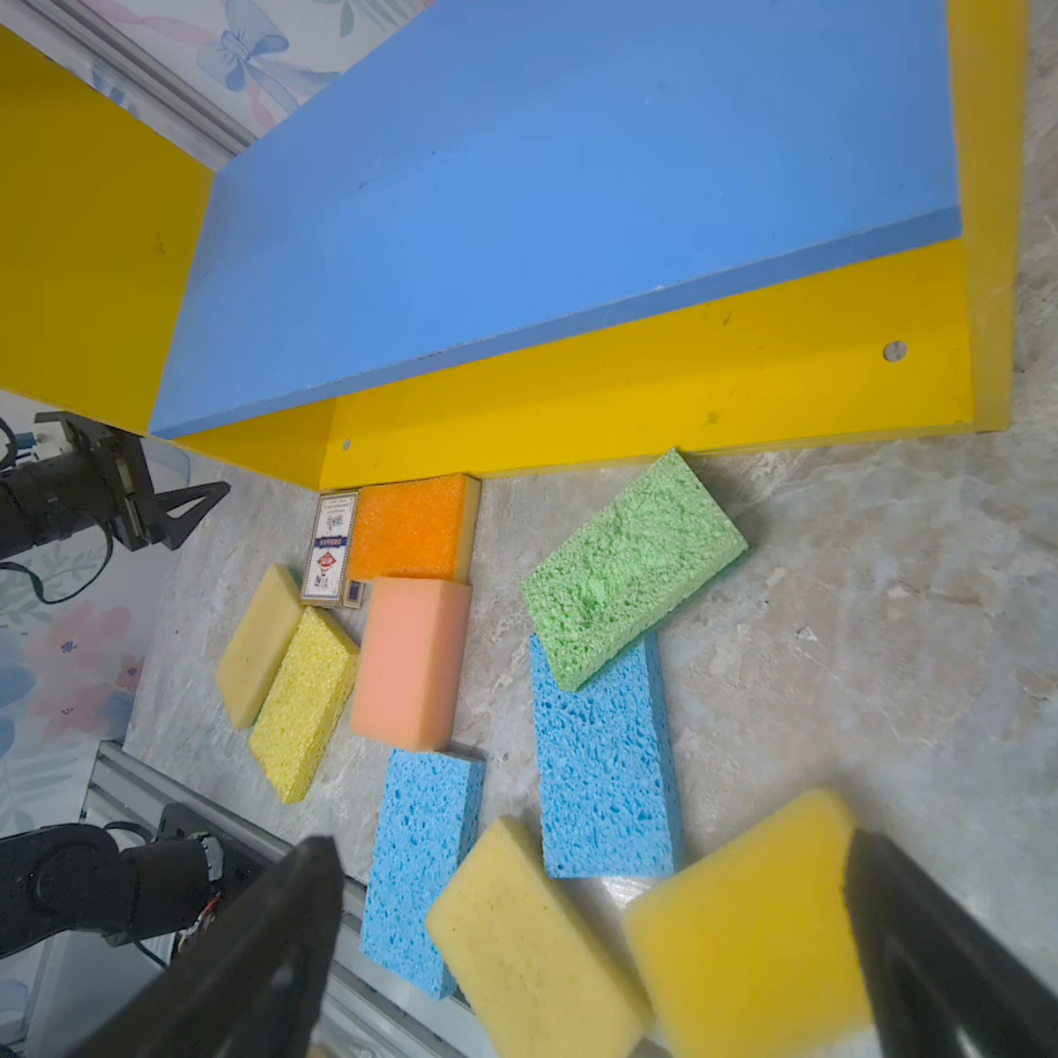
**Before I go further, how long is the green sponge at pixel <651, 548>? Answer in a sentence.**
The longest side of the green sponge at pixel <651, 548> is approximately 4.5 inches.

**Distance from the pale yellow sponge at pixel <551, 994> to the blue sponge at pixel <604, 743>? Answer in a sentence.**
Measured in 3D, the distance from the blue sponge at pixel <604, 743> to the pale yellow sponge at pixel <551, 994> is 4.4 inches.

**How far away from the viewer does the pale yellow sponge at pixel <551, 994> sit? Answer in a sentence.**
The scene depth at the pale yellow sponge at pixel <551, 994> is 11.3 inches.

